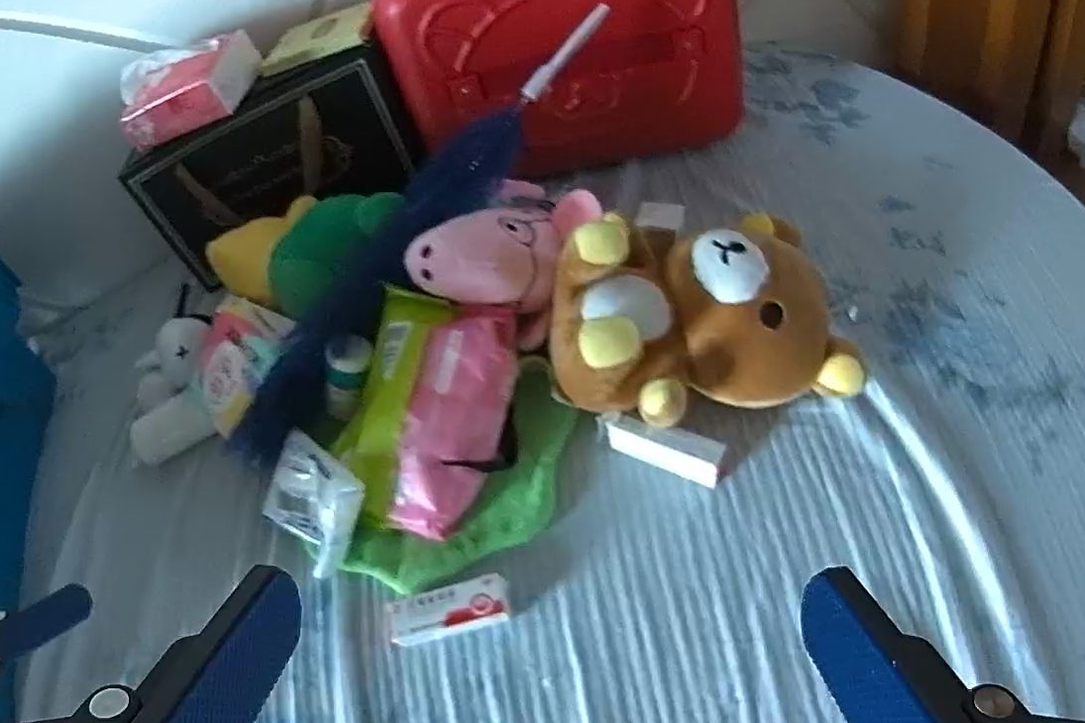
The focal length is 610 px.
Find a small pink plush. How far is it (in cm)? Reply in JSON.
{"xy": [489, 255], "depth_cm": 34.6}
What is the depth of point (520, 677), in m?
0.322
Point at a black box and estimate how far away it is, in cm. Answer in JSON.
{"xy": [329, 126], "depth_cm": 48.5}
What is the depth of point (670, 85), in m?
0.459
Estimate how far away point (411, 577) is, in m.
0.358
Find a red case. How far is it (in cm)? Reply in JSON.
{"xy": [473, 9], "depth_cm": 39.3}
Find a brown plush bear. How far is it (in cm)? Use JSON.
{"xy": [720, 313], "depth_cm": 32.3}
